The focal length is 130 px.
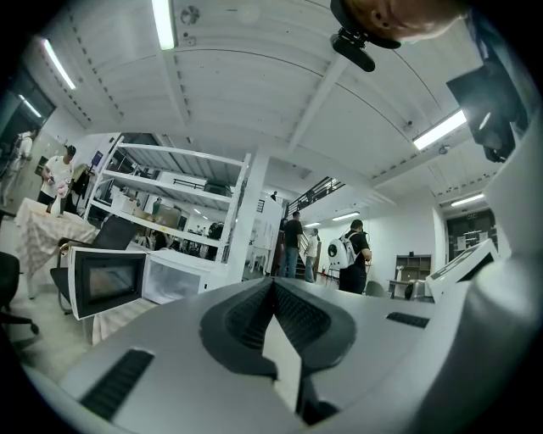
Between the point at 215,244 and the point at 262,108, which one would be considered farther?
the point at 262,108

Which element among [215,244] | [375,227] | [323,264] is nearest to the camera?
[215,244]

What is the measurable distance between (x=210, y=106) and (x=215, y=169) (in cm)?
113.2

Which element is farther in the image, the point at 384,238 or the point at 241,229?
the point at 384,238

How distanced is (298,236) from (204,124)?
288.7 cm

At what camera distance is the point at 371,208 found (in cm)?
344.7

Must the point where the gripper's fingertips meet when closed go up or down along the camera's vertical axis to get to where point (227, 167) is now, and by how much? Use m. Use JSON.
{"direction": "up", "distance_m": 0.615}

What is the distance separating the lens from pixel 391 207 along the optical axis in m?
2.775

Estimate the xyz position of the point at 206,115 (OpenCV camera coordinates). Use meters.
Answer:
(-1.079, -1.669, 1.656)

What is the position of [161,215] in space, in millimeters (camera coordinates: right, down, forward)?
(-1265, -8, 1204)

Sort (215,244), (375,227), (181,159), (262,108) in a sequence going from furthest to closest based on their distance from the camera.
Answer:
1. (375,227)
2. (262,108)
3. (181,159)
4. (215,244)

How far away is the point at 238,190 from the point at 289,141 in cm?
147.5

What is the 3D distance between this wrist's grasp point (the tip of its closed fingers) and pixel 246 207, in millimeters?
1553

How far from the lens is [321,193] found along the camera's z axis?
15.577 ft

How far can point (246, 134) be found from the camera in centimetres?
189.0

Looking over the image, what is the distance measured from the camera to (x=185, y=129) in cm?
170.1

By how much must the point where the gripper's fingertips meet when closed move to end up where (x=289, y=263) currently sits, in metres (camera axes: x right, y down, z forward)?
(0.384, 0.985, 2.612)

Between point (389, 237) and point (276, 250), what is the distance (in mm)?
3128

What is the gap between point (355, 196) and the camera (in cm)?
322.0

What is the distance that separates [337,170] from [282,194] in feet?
16.180

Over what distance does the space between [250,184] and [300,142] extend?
3.836ft

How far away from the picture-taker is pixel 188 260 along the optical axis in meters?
0.598

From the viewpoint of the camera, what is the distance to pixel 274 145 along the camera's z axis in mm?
1961

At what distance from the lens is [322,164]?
2.129 m

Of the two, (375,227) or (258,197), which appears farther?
(375,227)

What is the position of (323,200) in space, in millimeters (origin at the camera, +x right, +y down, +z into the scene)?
(1727, -535, 4093)

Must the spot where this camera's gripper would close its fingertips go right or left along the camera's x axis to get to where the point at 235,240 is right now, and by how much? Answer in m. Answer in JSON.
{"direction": "left", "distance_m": 0.450}
